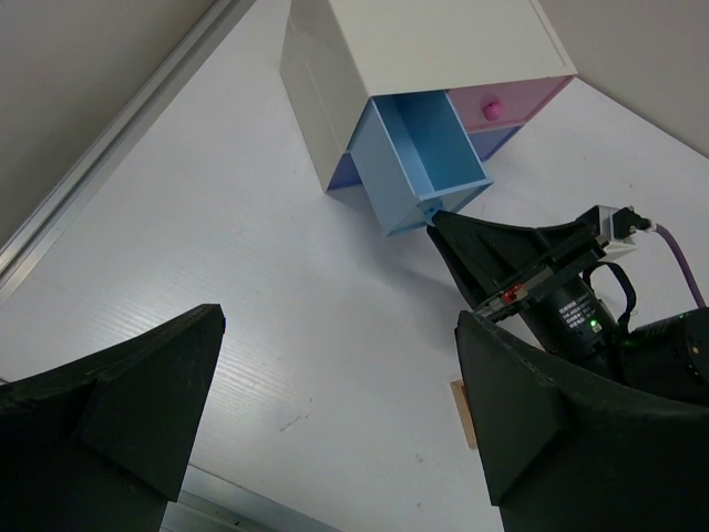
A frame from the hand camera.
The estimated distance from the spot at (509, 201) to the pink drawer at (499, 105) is 0.160 m.
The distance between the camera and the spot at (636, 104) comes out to 0.697 m.
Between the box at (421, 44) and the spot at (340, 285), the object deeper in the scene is the spot at (340, 285).
